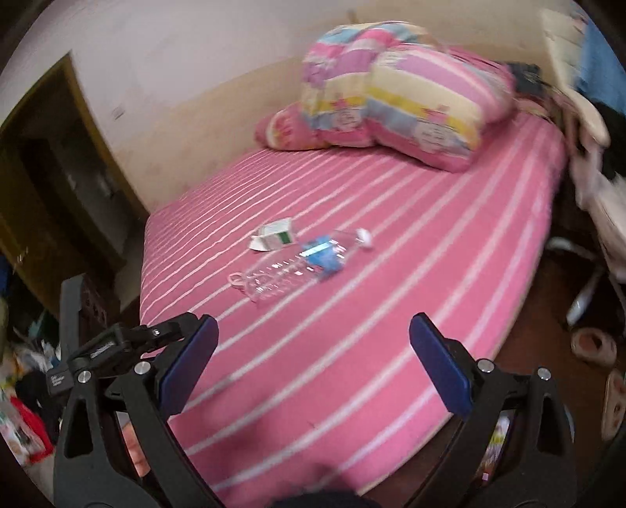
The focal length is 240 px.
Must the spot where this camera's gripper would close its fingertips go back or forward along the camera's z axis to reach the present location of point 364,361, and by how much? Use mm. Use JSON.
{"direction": "forward", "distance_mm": 141}

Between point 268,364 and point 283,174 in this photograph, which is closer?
point 268,364

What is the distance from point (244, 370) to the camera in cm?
30.3

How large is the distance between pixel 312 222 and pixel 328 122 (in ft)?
1.213

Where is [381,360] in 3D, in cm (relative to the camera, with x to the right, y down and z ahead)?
(8.3, 13.5, 26.6)

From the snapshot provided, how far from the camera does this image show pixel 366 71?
0.505 metres

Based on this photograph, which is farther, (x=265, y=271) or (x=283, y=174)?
(x=283, y=174)

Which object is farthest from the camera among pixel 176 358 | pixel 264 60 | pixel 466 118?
pixel 264 60

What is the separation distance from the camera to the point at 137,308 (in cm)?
146.2

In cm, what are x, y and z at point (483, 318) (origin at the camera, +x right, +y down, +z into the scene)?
(25.2, 10.0, 28.3)

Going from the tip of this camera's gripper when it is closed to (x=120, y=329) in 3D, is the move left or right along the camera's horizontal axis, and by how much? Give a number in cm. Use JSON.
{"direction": "left", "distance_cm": 13.3}

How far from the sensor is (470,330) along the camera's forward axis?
0.904 ft

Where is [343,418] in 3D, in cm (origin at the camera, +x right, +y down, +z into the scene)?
(3.5, 19.8, 23.4)

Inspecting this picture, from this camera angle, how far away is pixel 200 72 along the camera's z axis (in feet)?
4.051

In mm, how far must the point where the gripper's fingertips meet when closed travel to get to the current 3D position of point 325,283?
251

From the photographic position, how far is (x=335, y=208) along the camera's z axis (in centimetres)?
53.9

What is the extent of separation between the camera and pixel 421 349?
0.098 m

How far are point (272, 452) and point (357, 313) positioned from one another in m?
0.220

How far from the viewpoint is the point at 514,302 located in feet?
0.982

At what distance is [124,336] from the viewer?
12.0 cm

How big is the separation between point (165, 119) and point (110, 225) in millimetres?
2205

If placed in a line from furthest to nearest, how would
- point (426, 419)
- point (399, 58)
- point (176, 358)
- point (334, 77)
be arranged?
1. point (334, 77)
2. point (399, 58)
3. point (426, 419)
4. point (176, 358)

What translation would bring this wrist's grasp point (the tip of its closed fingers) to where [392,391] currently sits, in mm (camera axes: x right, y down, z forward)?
(94, 134, 116)

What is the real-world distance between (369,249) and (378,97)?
1.380 ft

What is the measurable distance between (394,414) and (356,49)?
2.619 feet

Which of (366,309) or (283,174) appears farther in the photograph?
(283,174)

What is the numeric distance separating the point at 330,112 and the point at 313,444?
30.48 inches
